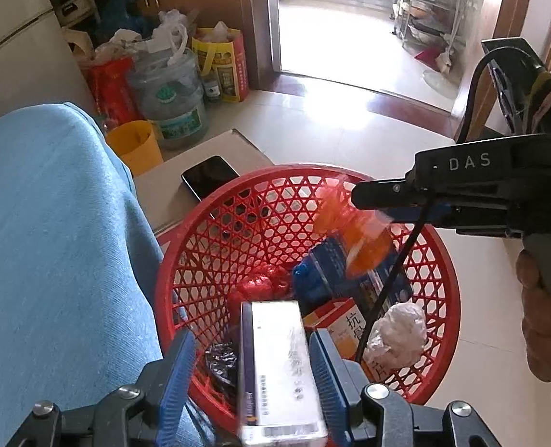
[request] What's the depth to the orange-and-white box at (341, 322)?
[reply] About 22.4cm.
[request] Quick one: the blue cloth at (9, 266) nearer the lens than the blue box at (327, 277)? (yes/no)
[reply] Yes.
[request] For the log: distance between the spot at pixel (127, 236) and the white medicine box at (279, 372)?
[reply] About 18.5cm.
[request] Which sits in front relative to the camera, the crumpled white tissue at (395, 329) or the black phone at (210, 175)?
[reply] The crumpled white tissue.
[request] Looking at this photo, would you say the spot at pixel (280, 328) is nearer to the camera than the spot at pixel (318, 117)? (yes/no)
[reply] Yes.
